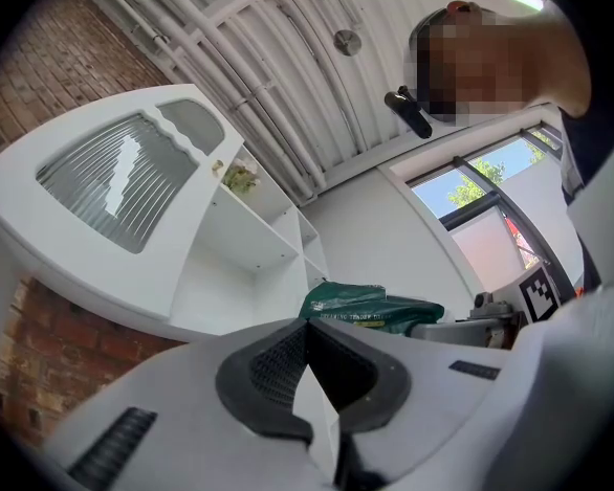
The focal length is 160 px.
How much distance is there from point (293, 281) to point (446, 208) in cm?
176.7

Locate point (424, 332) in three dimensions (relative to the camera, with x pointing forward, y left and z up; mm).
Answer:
(122, -113, -86)

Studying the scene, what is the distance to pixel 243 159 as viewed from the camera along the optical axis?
60.3cm

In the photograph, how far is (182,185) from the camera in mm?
247

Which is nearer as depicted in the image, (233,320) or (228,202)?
(228,202)

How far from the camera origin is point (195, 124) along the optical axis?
40.6 cm

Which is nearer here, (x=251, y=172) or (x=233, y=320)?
(x=233, y=320)

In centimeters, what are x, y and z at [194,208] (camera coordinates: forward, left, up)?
(25.8, 21.4, 6.7)

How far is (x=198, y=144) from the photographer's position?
0.45m

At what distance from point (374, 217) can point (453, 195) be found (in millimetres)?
1049

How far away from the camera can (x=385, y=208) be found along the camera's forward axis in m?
1.37

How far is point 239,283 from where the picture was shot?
0.62m

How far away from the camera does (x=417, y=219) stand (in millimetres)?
1156

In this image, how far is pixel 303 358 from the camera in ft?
0.33

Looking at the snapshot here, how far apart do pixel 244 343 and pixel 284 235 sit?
723mm

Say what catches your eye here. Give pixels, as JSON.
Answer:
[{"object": "pack", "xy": [370, 305]}, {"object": "frosted ribbed cabinet panel", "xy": [106, 179]}]

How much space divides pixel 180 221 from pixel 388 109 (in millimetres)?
2200

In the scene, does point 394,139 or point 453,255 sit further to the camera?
point 394,139
